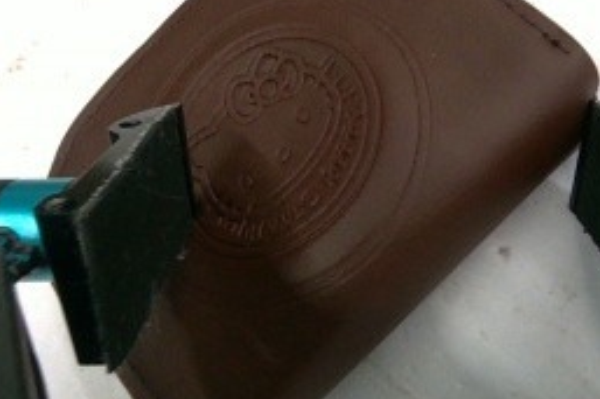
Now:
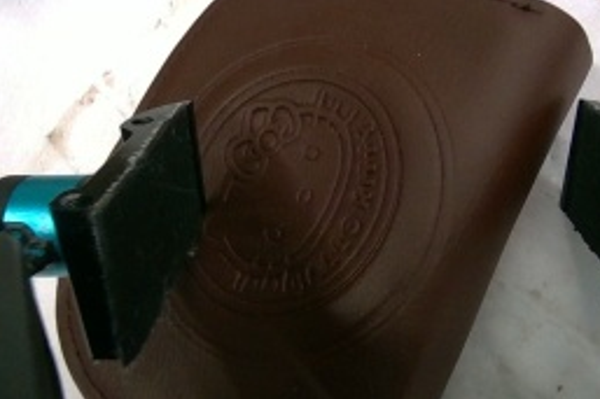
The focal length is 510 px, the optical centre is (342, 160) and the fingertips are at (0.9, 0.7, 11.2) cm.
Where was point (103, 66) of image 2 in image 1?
[32, 34]
